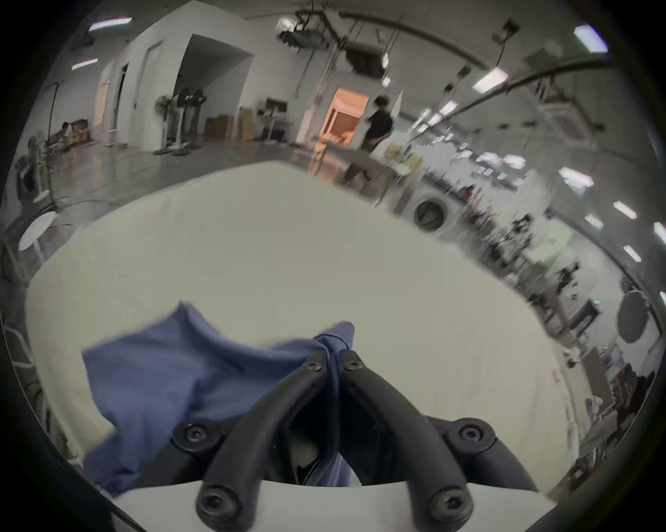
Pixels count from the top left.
Q: Can you tell me whether the surface at (420, 303) or the surface at (261, 141) is closer to the camera?
[A] the surface at (261, 141) [B] the surface at (420, 303)
A: B
Q: Measure how far the surface at (183, 168) and the surface at (229, 157) are from each other.
[A] 1.0 m [B] 2.0 m
A: A
Q: Quick check: how far is the surface at (481, 389) from the surface at (261, 141)?
[A] 6.1 m [B] 3.3 m
A: A
Q: which of the surface at (183, 168) and the surface at (259, 152) does the camera see from farther away
[A] the surface at (183, 168) [B] the surface at (259, 152)
A: B
Q: Say the depth of the surface at (413, 327). Round it.
A: 0.4 m.
